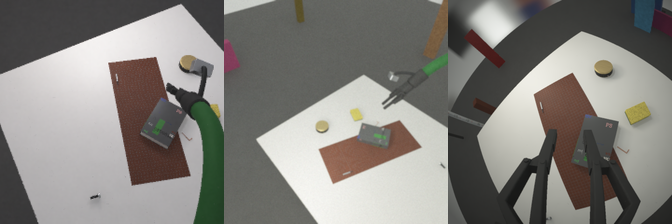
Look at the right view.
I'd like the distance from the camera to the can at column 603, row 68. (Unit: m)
I'd say 0.443 m.

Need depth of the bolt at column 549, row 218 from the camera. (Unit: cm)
The depth is 32.9 cm.

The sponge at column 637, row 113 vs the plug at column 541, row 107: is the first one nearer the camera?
Yes

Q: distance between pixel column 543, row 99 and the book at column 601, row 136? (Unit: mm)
Looks like 319 mm.

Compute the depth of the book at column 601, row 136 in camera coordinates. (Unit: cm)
I'd say 36.4 cm.

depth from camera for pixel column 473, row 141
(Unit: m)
Roughly 1.913 m.

